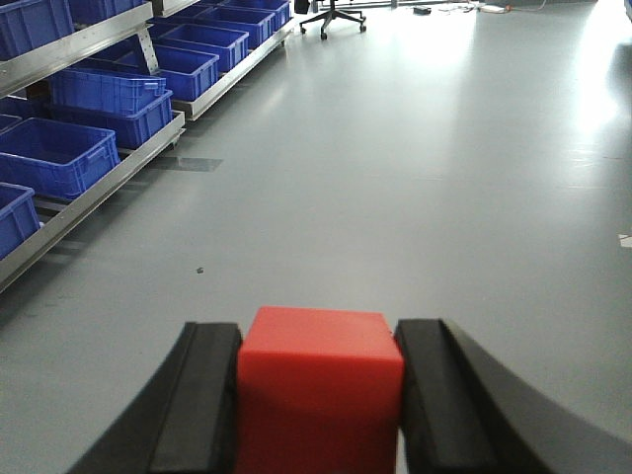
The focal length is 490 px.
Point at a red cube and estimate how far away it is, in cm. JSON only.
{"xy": [317, 390], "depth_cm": 10.1}
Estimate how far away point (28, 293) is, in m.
1.839
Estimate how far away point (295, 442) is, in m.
0.104
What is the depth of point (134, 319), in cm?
164.3
